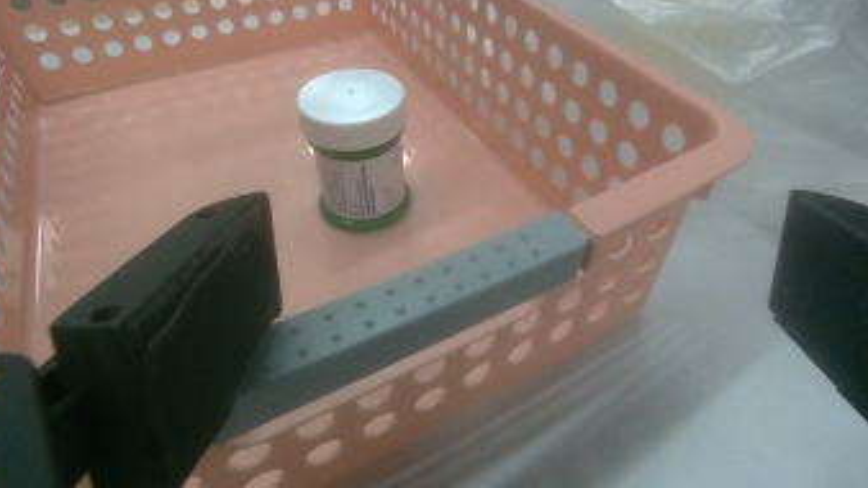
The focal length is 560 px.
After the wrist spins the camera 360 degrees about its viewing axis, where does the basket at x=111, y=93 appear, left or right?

left

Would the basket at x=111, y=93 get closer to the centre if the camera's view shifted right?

no

